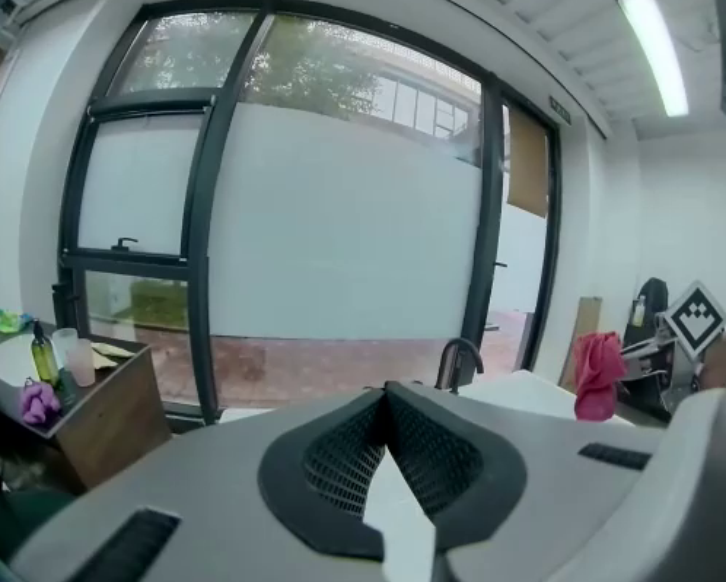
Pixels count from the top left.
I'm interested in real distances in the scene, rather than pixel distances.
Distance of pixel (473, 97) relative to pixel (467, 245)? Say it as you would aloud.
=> One thousand ninety-one millimetres
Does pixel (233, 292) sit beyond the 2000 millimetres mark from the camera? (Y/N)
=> N
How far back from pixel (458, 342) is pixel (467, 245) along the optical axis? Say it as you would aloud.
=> Five hundred eighty-one millimetres
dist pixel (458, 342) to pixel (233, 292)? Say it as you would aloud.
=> One thousand two millimetres
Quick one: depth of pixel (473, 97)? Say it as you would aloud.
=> One thousand one hundred seven millimetres
